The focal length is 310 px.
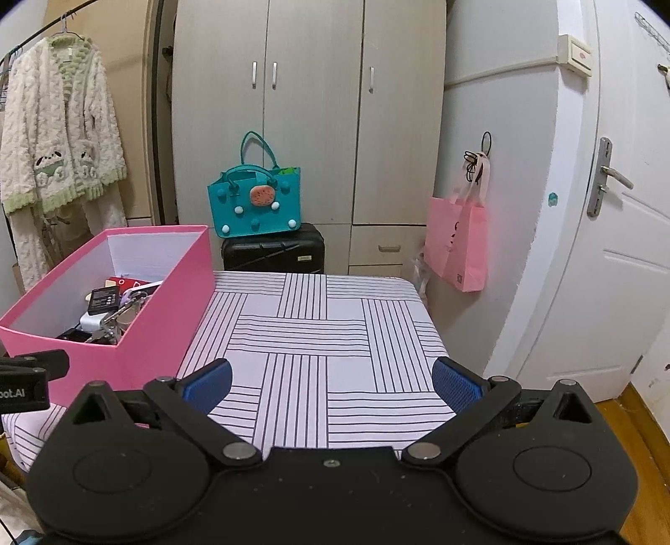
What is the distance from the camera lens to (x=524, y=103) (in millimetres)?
616

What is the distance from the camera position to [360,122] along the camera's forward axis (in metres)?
1.068

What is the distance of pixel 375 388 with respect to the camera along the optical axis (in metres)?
0.344

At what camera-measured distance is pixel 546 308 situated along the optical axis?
2.498ft

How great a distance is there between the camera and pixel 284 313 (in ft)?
1.507

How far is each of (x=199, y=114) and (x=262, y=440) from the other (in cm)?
113.3

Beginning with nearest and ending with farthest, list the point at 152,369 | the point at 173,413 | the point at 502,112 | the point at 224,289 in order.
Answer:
the point at 173,413 < the point at 152,369 < the point at 224,289 < the point at 502,112

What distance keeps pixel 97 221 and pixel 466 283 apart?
4.818 feet

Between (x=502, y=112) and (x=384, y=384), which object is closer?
(x=384, y=384)

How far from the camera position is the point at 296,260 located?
1.073 meters

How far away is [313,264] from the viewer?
1098mm

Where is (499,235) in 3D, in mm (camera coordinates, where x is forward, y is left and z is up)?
(821, -501, 167)

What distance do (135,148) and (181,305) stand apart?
114.7 cm

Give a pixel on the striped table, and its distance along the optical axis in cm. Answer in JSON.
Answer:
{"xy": [318, 336], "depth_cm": 42.0}

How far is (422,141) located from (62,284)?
1265mm

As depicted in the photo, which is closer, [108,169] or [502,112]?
[502,112]

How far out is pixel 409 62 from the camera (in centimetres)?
95.5

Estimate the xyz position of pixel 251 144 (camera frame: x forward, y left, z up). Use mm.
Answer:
(1047, 295, 549)
